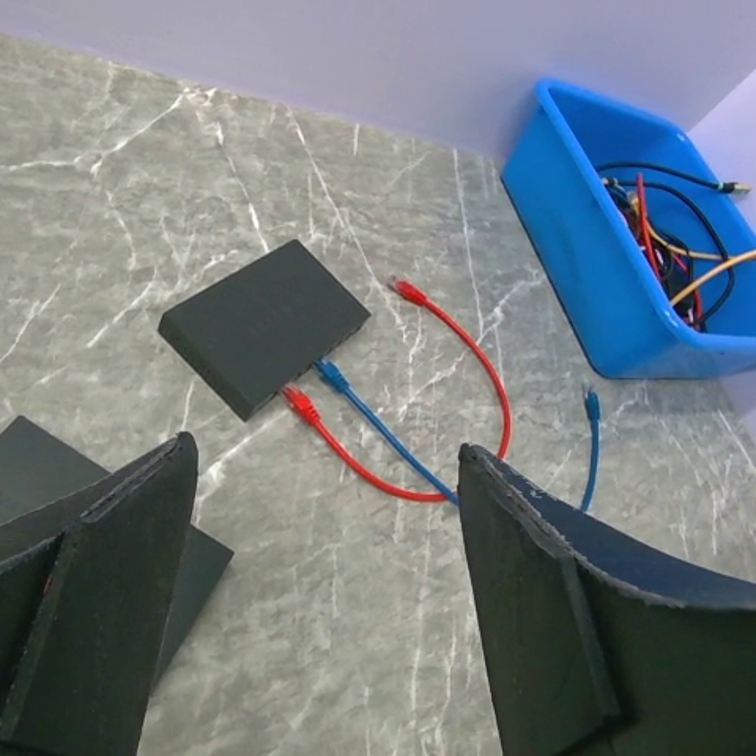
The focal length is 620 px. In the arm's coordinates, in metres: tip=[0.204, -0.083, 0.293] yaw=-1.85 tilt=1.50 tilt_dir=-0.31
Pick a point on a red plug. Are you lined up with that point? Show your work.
Red plug: pixel (298, 400)
Where the gripper would land if it went straight down: (124, 659)
Offset right in the picture ≈ 0.089 m
Offset up in the picture ≈ 0.197 m
Picture right, in the arm's axes = (cos(yaw), sin(yaw)) = (cos(-1.85), sin(-1.85)) = (-0.276, -0.961)
Picture up, in the arm's axes = (-sin(yaw), cos(yaw)) = (0.961, -0.276)
Move = offset right × picture right + offset up × picture up = 0.089 × (-0.276, -0.961) + 0.197 × (0.961, -0.276) = (0.165, -0.140) m
Goal = tip + move = (0.204, -0.083) + (0.165, -0.140) = (0.369, -0.223) m
Length of the move = √(0.165² + (-0.140)²) = 0.216 m
Lined up (within 0.02 m)? 0.216 ≥ 0.02, so no
